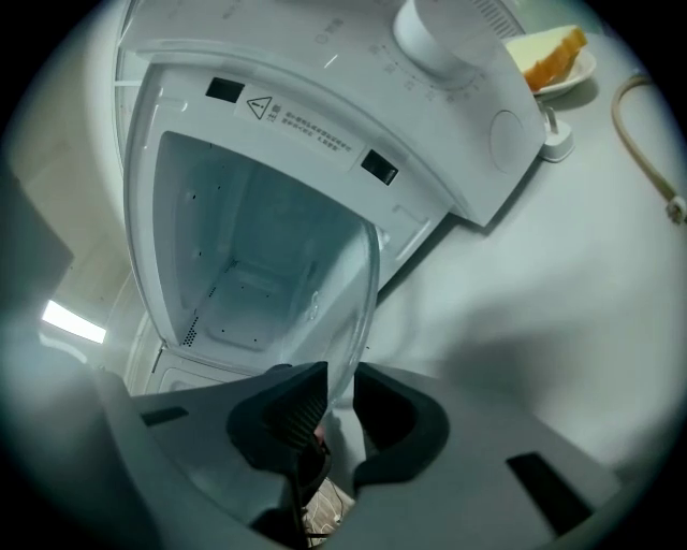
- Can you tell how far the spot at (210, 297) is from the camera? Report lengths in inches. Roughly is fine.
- 11 inches
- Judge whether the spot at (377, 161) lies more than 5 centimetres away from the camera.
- yes
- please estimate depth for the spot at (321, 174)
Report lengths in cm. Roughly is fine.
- 9 centimetres
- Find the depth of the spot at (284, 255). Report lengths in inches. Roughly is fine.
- 15 inches
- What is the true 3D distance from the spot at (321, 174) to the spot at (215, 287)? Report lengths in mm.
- 346 millimetres
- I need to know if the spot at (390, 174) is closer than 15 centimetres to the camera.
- yes
